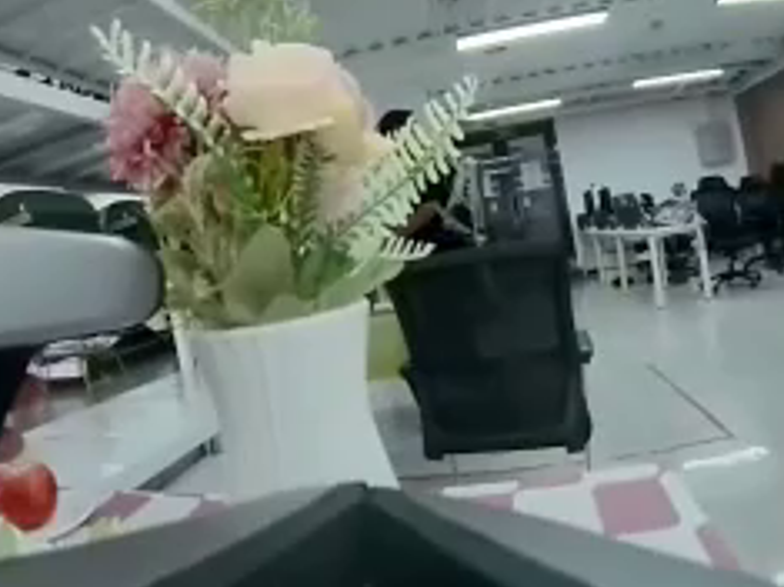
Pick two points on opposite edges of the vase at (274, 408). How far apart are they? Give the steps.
Actual size ≈ 6.0 cm
Endpoints: (216, 418), (368, 394)
Apparent size = √((368 - 216)² + (418 - 394)²) = 154 px
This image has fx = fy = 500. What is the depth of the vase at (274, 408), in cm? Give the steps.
Depth = focal length × actual size / apparent size = 500 × 6.0 / 154 = 19.5 cm
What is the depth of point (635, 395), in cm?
245.0
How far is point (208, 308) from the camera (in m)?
0.181
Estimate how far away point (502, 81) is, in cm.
492.6
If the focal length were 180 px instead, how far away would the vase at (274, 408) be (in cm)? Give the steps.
Depth = focal length × actual size / apparent size = 180 × 6.0 / 154 = 7.0 cm
